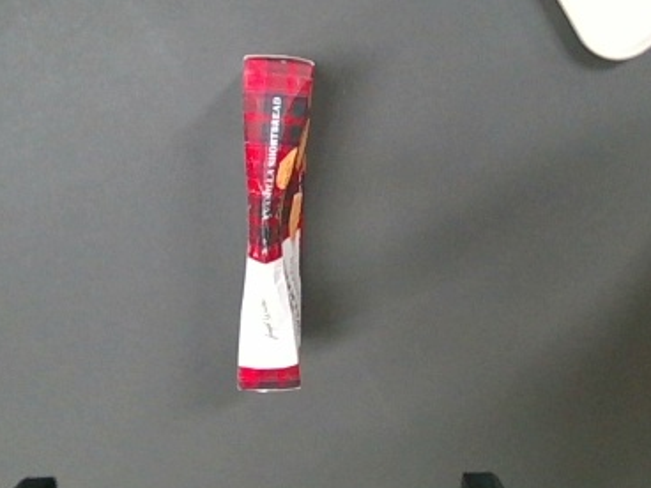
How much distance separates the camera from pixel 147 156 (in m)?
0.50

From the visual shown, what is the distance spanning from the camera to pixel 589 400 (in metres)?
0.58

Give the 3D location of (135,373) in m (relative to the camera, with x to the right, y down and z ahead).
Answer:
(-0.152, 0.104, 0.541)

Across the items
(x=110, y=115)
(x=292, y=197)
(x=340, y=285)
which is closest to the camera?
(x=292, y=197)

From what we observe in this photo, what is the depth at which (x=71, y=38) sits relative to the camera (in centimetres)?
48.0

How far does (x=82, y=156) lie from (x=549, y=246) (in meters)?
0.36

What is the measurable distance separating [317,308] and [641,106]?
290 millimetres

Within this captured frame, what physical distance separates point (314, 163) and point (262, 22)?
0.11m

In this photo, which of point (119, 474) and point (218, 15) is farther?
point (119, 474)

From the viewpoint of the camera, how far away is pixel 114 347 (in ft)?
1.75

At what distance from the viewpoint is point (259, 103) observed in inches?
15.68

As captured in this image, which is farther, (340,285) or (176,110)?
(340,285)

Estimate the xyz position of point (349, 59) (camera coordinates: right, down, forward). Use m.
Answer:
(0.017, -0.133, 0.500)

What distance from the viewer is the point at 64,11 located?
0.47m

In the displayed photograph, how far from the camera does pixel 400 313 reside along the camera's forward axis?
549mm

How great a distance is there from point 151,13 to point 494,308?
13.51 inches

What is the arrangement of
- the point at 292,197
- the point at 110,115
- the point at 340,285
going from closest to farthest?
the point at 292,197 → the point at 110,115 → the point at 340,285

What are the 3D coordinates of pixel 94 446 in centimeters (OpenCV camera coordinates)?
(-19.0, 16.7, 55.3)

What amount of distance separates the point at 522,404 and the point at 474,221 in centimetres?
16.5

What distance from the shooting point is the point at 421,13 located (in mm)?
497

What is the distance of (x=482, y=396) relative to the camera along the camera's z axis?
0.57 metres

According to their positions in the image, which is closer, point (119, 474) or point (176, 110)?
point (176, 110)

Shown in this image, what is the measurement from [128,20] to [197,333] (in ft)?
0.78
